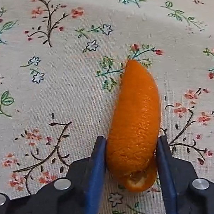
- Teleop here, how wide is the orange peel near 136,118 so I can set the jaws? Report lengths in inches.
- 1.1 inches
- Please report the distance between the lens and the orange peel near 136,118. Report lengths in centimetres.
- 11.6 centimetres
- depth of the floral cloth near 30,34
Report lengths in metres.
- 0.159 metres
